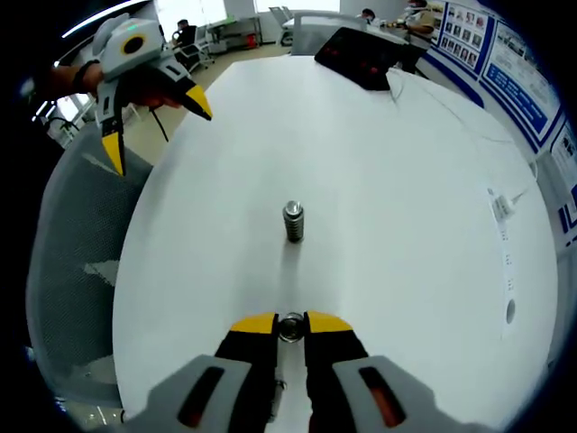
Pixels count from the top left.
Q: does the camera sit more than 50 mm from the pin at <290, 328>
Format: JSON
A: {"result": true}
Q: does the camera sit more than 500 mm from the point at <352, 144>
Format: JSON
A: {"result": false}
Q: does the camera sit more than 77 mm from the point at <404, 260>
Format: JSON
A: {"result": true}
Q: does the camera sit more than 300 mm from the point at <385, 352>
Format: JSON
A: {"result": false}
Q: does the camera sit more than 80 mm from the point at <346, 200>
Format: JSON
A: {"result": true}
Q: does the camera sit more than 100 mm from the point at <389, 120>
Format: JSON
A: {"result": true}
